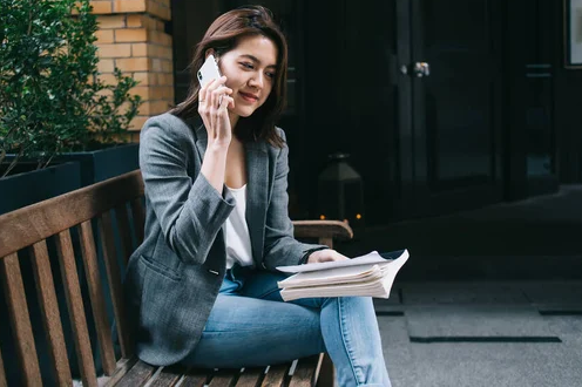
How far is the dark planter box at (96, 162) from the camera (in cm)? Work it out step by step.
Endpoints: (54, 161), (138, 149)
Actual size ≈ 32.3 cm
Size in pixels = √((138 − 54)² + (161 − 149)²) = 85 px
Focal length ≈ 730 px
Depth = focal length × actual size ÷ size in pixels = 730 × 32.3 ÷ 85 = 277.4 cm
